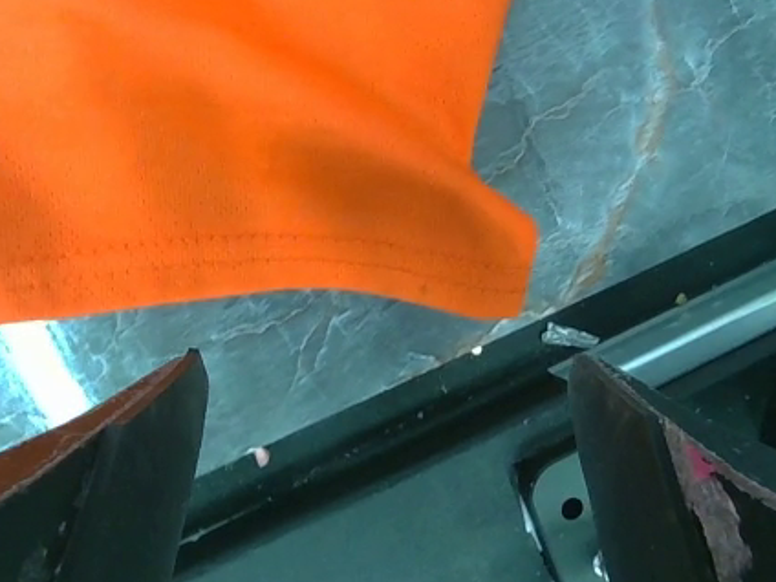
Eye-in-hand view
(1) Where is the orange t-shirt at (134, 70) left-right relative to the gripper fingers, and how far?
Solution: Roughly 5.4 centimeters to the left for the orange t-shirt at (134, 70).
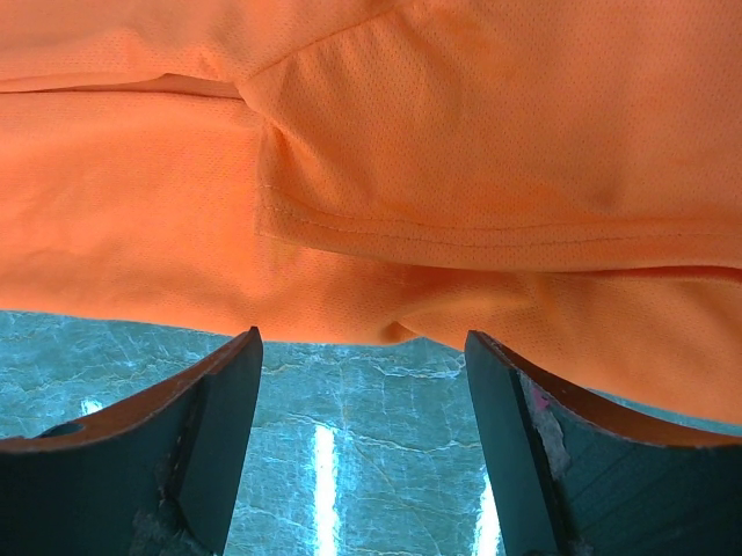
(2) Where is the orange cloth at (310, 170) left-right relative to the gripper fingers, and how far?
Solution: Roughly 1.6 centimeters to the left for the orange cloth at (310, 170).
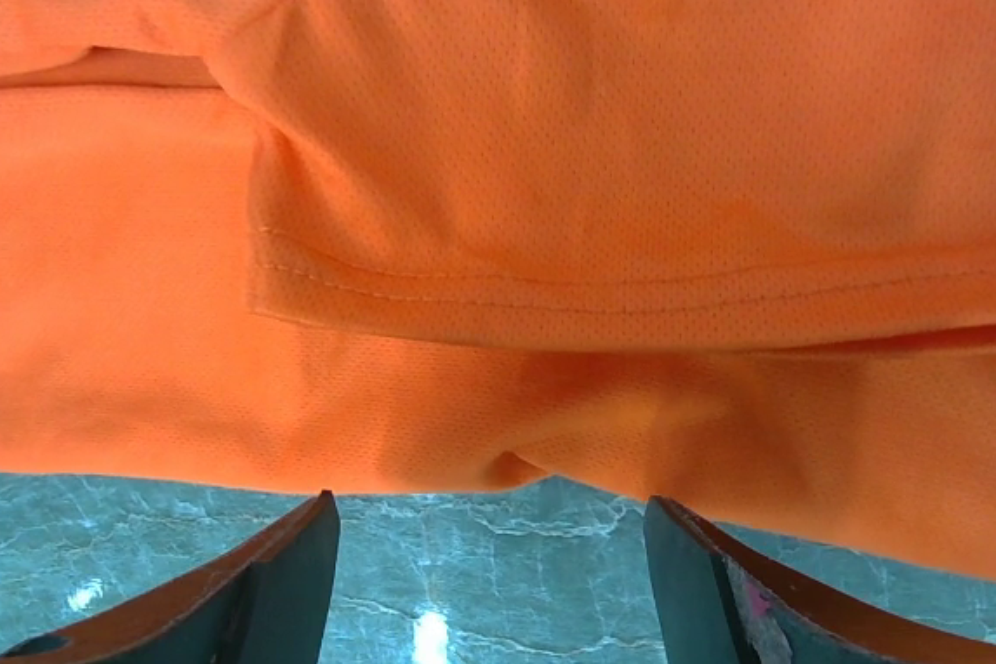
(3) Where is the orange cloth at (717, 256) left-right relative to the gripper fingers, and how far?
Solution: Roughly 4.1 centimeters to the right for the orange cloth at (717, 256).
